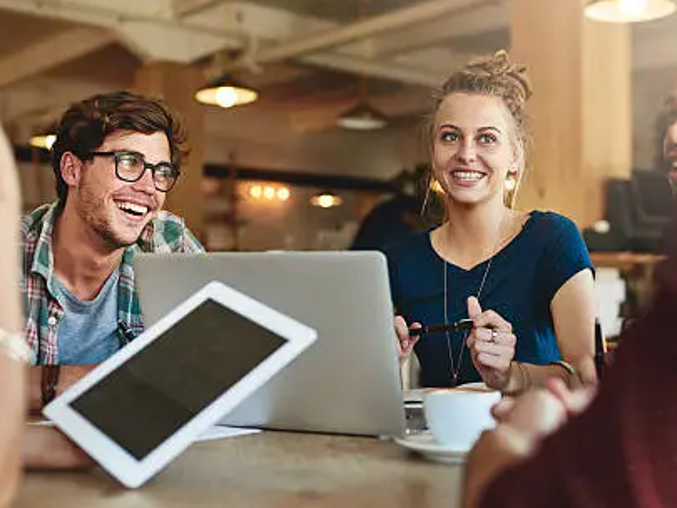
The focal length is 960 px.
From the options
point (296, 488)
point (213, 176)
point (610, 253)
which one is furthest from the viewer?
point (213, 176)

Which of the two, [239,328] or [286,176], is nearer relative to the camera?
[239,328]

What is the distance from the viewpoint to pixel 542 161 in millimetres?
5223

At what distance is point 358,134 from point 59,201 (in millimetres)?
11870

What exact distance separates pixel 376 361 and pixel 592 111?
156 inches

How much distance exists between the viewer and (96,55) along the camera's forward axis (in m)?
9.88

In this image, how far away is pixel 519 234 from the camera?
8.26 ft

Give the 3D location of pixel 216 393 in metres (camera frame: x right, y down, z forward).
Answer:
(-0.15, 0.18, 1.22)

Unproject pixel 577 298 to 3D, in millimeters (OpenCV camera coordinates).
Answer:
(581, 108, 2343)

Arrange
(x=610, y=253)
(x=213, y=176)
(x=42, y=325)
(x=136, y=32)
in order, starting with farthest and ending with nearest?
(x=213, y=176)
(x=136, y=32)
(x=610, y=253)
(x=42, y=325)

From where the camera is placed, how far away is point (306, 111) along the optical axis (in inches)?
513

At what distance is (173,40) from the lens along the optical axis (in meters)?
8.39

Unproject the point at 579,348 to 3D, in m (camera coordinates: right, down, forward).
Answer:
(0.57, 0.22, 2.28)

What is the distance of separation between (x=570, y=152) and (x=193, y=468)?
4.13 meters

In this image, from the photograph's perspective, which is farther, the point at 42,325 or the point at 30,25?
the point at 30,25

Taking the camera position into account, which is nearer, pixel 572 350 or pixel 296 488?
pixel 296 488

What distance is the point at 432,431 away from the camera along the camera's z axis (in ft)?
4.56

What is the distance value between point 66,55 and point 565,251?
791cm

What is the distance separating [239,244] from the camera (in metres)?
12.6

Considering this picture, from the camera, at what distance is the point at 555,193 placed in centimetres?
512

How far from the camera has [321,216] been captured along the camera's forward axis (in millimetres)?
14339

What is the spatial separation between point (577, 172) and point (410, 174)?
274 centimetres

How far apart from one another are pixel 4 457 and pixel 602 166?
4.63 metres
